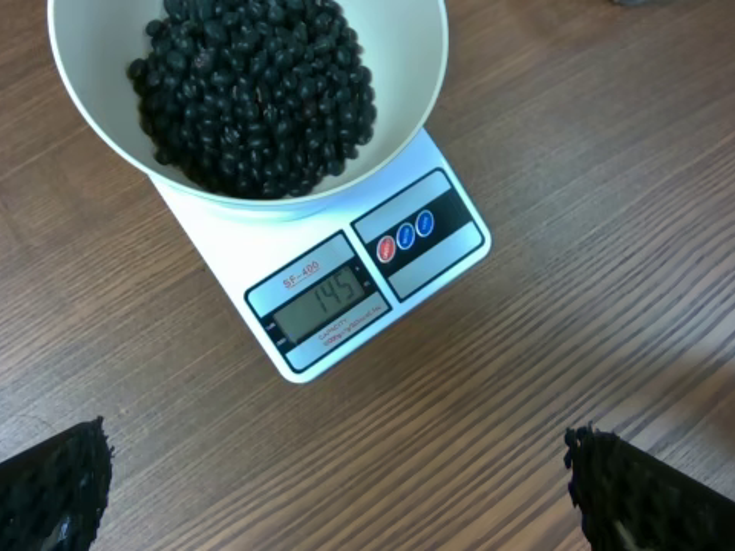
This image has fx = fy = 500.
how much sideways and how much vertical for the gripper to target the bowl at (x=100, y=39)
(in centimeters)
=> left: 12, up: 7
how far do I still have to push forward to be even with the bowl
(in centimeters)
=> 18
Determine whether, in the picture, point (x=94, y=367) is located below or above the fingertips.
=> above
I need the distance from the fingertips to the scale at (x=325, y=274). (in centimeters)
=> 19
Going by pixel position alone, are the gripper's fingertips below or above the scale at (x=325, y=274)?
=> below
